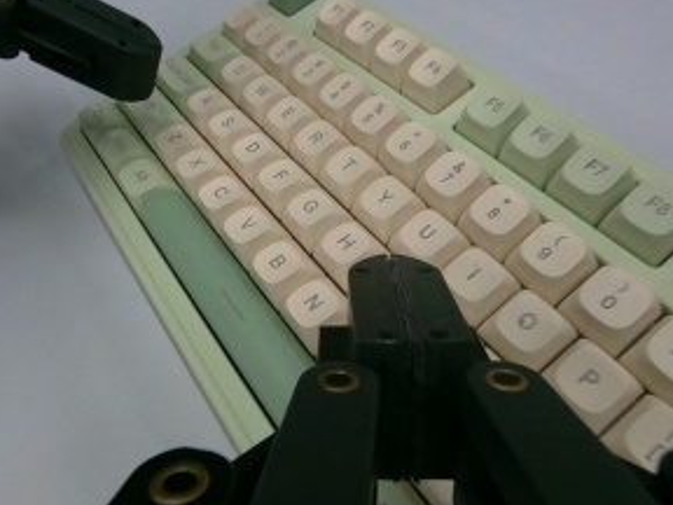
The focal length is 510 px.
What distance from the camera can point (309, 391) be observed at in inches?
2.63

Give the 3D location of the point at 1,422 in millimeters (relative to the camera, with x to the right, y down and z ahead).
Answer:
(-115, 58, 174)

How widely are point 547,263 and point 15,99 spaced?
0.295m

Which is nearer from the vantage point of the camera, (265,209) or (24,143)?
(265,209)

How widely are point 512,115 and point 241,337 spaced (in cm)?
10.5

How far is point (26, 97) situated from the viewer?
286 mm

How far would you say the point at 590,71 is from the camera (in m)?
0.216

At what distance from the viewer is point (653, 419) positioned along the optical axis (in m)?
0.108

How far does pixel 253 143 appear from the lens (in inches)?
7.27

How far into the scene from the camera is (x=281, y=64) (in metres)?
0.203

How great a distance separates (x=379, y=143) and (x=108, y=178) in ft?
0.349

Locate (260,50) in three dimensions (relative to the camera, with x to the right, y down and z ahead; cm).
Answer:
(-3.1, -8.4, 21.3)

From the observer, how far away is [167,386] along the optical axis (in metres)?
0.169

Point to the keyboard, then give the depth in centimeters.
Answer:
(456,206), 15.0 centimeters

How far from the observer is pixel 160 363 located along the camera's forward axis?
17.5 cm

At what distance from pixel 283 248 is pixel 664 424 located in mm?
107

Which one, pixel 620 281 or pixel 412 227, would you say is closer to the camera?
pixel 620 281

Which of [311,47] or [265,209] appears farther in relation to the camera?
[311,47]
